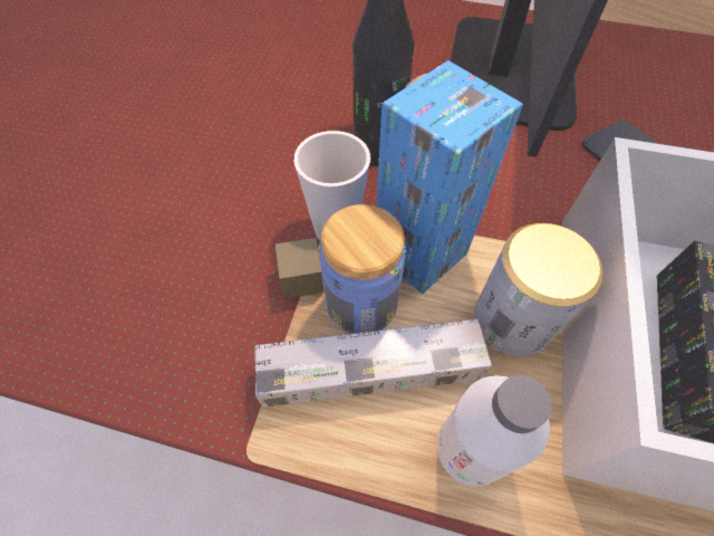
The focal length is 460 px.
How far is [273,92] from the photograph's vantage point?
2.027 feet

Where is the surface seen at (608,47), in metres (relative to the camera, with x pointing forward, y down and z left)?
(0.670, -0.323, -0.368)

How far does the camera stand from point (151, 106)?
602mm

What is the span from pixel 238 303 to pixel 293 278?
7.0cm

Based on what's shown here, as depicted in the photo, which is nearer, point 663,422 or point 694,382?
point 694,382

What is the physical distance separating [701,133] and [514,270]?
1.415 feet

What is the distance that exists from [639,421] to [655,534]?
14.4 cm

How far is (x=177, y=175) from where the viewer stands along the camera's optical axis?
0.54 m

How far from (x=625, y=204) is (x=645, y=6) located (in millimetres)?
1379

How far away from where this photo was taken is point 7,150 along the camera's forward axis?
1.839 feet

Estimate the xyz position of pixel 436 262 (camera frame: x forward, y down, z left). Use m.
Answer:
(0.416, -0.005, -0.072)

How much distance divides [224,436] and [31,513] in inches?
42.57

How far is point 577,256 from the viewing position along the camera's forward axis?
34.4 cm

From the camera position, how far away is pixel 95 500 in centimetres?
111.6

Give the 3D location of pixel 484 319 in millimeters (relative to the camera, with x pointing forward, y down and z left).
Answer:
(404, 46, -113)

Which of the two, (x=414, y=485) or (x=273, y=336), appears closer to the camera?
(x=414, y=485)

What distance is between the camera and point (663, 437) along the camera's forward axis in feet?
0.87

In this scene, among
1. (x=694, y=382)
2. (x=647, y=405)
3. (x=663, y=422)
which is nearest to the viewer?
(x=647, y=405)

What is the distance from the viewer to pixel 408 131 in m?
0.31

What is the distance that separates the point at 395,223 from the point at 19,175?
18.55 inches

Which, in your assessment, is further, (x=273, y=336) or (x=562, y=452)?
(x=273, y=336)

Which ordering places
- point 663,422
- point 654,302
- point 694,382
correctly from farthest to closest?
point 654,302, point 663,422, point 694,382

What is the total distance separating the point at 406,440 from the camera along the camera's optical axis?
38.0cm
